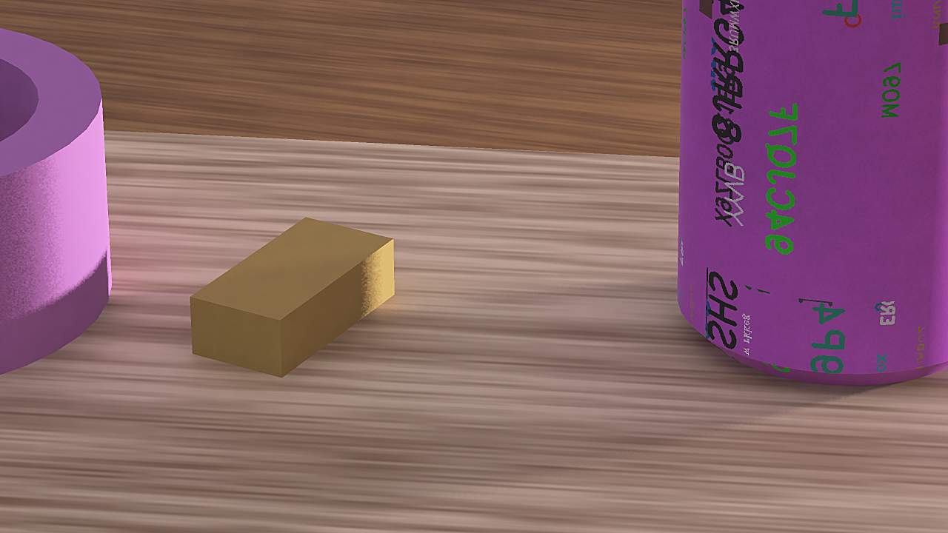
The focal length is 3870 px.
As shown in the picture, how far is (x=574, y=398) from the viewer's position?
85.8 cm

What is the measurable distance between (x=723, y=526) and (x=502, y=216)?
0.524ft

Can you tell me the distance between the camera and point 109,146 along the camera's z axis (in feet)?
3.228

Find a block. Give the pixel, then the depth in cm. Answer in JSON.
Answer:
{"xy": [292, 297], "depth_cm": 87.2}

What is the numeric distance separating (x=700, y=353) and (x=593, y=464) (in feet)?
0.190

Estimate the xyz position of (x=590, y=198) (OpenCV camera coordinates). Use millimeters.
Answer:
(29, -17, 953)

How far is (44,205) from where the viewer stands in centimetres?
86.4

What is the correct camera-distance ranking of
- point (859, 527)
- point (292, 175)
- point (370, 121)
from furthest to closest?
point (370, 121), point (292, 175), point (859, 527)

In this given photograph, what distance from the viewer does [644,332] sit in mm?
888

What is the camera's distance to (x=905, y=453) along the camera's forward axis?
32.85 inches

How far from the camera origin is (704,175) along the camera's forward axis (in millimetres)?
856

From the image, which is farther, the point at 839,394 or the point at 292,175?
the point at 292,175

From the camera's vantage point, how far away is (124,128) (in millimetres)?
1781

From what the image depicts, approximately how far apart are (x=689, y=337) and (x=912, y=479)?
0.081m

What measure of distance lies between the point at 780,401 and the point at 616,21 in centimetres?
104.7

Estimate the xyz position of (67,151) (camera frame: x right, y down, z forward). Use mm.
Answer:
(-91, -26, 867)

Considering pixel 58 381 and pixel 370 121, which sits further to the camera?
pixel 370 121

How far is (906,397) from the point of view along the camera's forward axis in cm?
85.8
